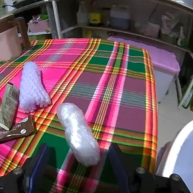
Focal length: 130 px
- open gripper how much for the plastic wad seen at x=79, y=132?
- About 27 mm.
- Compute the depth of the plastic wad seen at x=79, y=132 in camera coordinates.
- It's 118 mm away.
